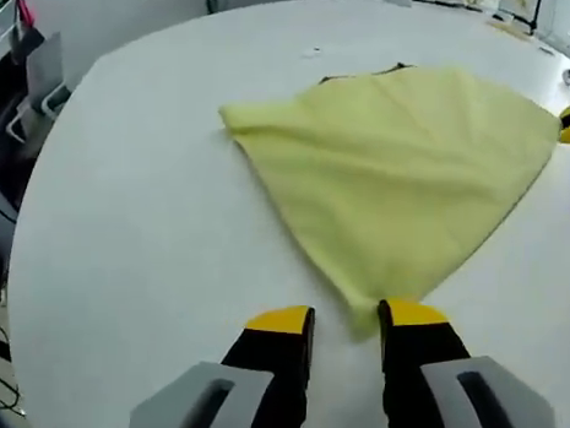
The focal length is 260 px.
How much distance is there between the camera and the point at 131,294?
0.14m

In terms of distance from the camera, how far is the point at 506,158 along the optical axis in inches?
6.75

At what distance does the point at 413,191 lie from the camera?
158 millimetres

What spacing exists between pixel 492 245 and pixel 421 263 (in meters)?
0.06

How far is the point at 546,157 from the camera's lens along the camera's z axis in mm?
167

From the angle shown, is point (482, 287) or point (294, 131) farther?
point (294, 131)

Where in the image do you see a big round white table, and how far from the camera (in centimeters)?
[142, 225], 17.3 centimeters

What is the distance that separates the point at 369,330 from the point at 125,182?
0.22 m

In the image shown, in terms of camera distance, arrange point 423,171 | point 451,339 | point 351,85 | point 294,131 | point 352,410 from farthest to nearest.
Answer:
1. point 351,85
2. point 294,131
3. point 423,171
4. point 352,410
5. point 451,339

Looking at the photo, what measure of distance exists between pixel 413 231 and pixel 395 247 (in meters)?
0.02

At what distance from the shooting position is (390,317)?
0.306ft

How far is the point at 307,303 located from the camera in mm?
132

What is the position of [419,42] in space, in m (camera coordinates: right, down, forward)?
(0.251, -0.334, 0.374)

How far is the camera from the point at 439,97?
8.94 inches

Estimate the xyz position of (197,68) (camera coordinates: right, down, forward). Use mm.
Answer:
(-141, -212, 334)

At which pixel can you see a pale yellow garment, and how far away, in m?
(406, 169), 0.166 m

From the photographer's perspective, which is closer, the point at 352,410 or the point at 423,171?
the point at 352,410

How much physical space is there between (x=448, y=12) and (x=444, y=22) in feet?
1.15

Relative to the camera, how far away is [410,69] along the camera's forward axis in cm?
26.6
